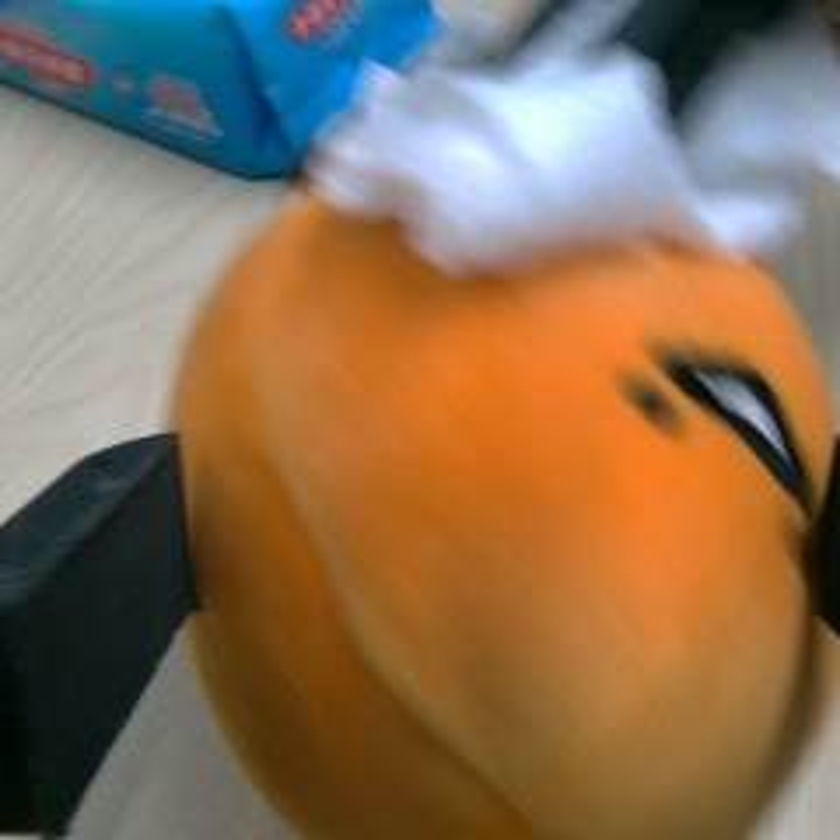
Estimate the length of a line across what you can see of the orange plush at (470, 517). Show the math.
Actual span: about 7.6 cm
Endpoints: (190, 517), (813, 517)
Apparent span = 813 - 190 = 623 px
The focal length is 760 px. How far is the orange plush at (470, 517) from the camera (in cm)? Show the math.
Depth = focal length * actual span / apparent span = 760 * 7.6 / 623 = 9.3 cm
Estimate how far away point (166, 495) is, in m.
0.088
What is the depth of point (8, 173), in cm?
27.7
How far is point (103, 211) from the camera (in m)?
0.266
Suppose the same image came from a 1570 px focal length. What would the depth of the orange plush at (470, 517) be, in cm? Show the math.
Depth = focal length * actual span / apparent span = 1570 * 7.6 / 623 = 19.2 cm
